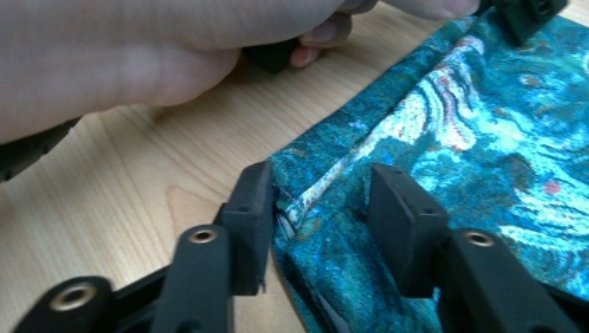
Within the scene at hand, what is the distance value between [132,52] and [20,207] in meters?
0.074

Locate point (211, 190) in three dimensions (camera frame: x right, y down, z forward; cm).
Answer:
(-3.2, 0.9, 11.7)

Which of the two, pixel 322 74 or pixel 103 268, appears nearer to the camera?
pixel 103 268

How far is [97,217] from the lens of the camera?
110 mm

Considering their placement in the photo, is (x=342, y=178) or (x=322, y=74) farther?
(x=322, y=74)

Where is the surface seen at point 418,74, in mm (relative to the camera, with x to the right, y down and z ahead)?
(61, -45, 146)

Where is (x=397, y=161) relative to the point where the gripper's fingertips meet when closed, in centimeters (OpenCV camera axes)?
(2.8, -0.8, -0.5)

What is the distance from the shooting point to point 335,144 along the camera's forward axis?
12.4 cm

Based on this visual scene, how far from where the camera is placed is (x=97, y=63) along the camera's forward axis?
9.2 cm

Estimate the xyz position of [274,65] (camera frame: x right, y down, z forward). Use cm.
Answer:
(-0.9, -4.8, 14.5)

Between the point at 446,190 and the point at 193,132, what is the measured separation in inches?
4.10

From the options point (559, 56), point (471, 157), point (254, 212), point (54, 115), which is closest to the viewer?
point (254, 212)

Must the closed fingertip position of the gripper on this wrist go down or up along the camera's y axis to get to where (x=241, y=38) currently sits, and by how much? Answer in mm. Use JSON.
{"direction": "up", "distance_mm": 51}

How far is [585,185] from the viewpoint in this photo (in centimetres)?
11.3

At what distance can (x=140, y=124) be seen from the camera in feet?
0.439

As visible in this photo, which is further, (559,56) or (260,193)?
(559,56)

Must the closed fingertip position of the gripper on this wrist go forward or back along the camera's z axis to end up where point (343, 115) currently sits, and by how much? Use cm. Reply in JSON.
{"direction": "forward", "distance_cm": 2.1}

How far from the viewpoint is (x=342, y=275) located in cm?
8.8

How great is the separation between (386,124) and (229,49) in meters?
0.067

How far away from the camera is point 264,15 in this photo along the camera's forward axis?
10.0 centimetres

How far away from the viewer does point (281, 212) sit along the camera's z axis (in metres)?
0.102

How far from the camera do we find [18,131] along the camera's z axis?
89 millimetres

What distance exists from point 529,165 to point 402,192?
78 mm

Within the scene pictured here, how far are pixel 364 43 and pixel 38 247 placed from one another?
172 mm

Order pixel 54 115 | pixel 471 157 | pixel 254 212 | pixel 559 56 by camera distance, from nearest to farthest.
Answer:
pixel 254 212
pixel 54 115
pixel 471 157
pixel 559 56

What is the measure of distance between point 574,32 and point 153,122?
8.31 inches

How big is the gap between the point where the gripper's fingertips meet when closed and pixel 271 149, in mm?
28
